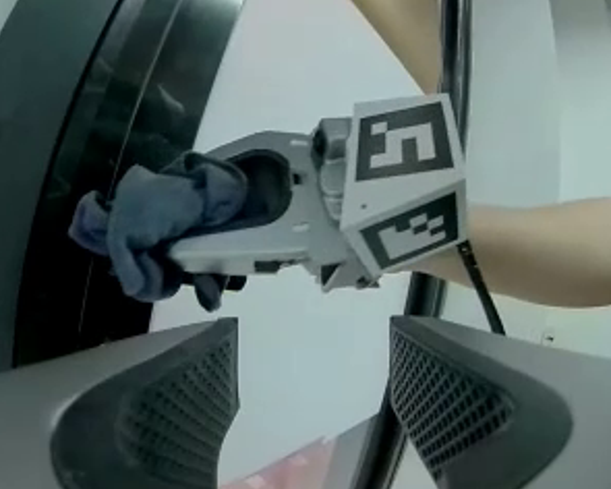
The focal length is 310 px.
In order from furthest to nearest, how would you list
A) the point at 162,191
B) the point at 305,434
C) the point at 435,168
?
the point at 305,434
the point at 162,191
the point at 435,168

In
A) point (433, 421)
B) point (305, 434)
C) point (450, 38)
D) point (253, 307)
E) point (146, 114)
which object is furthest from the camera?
point (450, 38)

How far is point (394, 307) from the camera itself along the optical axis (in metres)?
0.748

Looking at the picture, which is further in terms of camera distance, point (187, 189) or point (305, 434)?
point (305, 434)

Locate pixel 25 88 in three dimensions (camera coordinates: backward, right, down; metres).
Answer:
(-0.138, -0.174, -0.087)

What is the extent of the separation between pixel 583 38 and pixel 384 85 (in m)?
1.382

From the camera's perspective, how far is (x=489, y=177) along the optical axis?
81.4 cm

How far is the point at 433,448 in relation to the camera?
8.0 centimetres

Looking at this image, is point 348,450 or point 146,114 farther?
point 348,450

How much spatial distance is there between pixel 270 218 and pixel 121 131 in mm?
134

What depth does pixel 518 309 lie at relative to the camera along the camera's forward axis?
750mm

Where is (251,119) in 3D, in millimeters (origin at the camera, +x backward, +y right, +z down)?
(-345, -65, -147)

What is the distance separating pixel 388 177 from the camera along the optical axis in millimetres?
148

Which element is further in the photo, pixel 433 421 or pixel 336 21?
pixel 336 21

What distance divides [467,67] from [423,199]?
1.006 metres

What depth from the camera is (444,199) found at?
14.2 centimetres

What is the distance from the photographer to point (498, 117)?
2.632 feet

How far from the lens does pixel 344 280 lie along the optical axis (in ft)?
0.702

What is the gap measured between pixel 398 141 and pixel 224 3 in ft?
0.873

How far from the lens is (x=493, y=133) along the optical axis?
0.809 meters

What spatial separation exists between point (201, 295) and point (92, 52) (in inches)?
7.48

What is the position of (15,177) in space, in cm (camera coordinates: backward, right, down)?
(-14.9, -17.9, -3.3)

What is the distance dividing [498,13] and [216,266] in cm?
123.5
